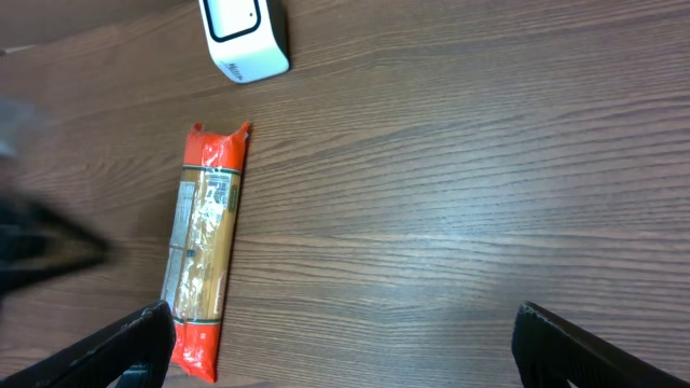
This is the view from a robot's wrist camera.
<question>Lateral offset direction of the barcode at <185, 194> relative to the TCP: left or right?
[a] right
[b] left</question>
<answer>b</answer>
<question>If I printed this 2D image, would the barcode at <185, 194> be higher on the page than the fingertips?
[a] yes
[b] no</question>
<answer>a</answer>
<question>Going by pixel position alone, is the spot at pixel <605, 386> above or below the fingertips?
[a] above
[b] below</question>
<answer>b</answer>
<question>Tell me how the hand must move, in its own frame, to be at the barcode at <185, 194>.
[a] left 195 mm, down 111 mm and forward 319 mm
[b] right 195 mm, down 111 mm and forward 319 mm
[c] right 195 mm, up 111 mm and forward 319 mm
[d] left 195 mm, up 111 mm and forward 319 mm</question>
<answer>a</answer>
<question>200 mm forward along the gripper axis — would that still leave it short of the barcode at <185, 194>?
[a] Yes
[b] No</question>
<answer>a</answer>
